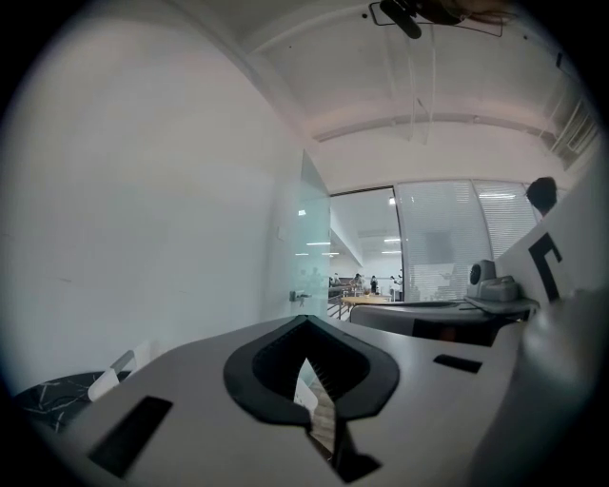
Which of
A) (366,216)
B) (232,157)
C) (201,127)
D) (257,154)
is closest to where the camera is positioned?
(201,127)

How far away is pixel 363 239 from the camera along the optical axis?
6.992 feet

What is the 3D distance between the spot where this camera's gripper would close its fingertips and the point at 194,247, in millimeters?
616

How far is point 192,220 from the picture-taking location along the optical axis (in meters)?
0.509

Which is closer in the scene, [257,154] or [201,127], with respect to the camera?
[201,127]

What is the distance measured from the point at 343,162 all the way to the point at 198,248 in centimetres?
223.3

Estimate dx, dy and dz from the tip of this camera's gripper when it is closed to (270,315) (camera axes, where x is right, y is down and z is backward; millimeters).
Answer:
(-229, 420, -780)

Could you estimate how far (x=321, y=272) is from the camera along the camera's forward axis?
154.6 cm

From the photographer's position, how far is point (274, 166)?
100.6 cm

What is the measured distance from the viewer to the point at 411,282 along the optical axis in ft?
4.413

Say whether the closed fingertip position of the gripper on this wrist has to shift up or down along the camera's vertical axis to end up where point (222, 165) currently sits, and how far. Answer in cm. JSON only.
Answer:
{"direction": "up", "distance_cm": 45.8}

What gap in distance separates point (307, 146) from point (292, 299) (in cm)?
224.8

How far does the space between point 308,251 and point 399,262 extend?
1343mm

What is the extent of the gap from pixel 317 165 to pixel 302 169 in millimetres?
1195

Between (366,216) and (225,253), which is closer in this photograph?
(225,253)

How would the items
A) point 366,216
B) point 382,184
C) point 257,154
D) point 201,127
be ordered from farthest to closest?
point 366,216 > point 382,184 > point 257,154 > point 201,127

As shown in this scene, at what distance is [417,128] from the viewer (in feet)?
5.025

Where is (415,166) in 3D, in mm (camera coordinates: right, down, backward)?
(1488, -1041, -1500)

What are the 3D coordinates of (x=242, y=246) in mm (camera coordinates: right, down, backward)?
(-334, 12, -741)

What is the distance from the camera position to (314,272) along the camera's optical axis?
1391 mm

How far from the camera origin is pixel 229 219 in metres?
0.677

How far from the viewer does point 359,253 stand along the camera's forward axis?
2160 mm

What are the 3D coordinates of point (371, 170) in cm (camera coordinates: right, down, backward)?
(94.7, -103.7, -177.7)

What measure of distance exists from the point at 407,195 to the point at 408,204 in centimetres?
12.0

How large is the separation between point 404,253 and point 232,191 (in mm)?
1738

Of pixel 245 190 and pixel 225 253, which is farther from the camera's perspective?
pixel 245 190

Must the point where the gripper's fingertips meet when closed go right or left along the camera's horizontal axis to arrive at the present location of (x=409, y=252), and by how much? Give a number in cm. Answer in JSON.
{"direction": "right", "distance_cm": 118.9}
